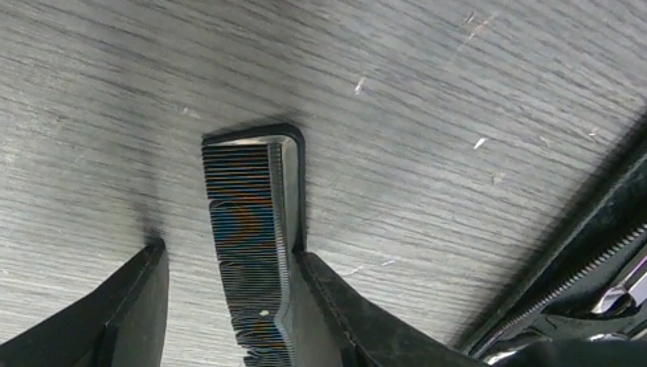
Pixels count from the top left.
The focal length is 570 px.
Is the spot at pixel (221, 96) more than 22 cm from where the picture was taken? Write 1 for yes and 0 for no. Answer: 0
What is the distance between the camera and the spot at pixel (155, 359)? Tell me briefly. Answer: Roughly 12.0 cm.
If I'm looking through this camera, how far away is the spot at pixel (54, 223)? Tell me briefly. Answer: 12.7 cm from the camera.
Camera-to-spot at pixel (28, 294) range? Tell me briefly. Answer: About 15.0 cm from the camera.
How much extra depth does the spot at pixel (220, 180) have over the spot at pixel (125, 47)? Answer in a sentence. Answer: It's 3.1 cm farther away.
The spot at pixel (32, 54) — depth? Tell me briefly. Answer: Roughly 9.1 cm.
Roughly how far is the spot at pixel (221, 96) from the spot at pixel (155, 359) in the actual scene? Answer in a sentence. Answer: I'd say 5.9 cm.
